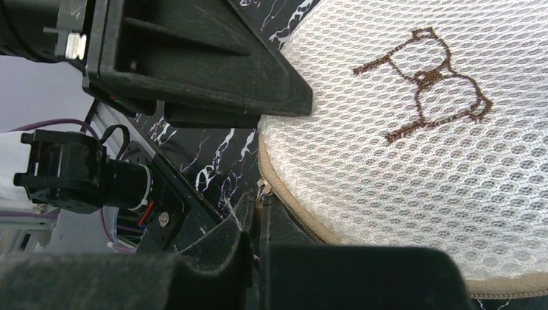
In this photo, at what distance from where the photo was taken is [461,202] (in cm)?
11.7

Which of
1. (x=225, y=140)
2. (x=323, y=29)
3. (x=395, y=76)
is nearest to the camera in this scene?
(x=395, y=76)

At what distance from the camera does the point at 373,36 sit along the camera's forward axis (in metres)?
0.150

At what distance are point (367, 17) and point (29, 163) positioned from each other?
1.164 ft

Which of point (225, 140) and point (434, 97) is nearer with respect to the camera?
point (434, 97)

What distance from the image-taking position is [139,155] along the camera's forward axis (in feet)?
1.597

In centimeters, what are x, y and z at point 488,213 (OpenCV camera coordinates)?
(7.8, 2.1, 11.3)

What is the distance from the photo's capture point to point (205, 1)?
13.7 centimetres

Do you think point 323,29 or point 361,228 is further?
point 323,29

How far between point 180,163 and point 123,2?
319 millimetres

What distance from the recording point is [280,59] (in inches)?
5.47

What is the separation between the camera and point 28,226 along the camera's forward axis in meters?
0.644

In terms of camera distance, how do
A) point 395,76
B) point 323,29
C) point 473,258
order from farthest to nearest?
point 323,29 → point 395,76 → point 473,258

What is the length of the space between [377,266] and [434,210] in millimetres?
100

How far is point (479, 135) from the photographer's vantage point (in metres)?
0.121

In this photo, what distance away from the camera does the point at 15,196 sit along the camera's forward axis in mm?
337

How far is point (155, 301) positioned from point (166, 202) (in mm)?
408

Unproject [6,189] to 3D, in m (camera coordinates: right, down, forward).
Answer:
(-0.276, 0.036, 0.326)

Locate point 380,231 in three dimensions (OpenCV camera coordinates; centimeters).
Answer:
(4.1, 2.9, 12.1)

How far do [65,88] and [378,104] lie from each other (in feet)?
2.186

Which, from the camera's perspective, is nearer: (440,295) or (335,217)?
(440,295)

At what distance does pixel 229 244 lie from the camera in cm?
8.4

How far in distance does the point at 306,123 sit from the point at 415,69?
0.166 ft
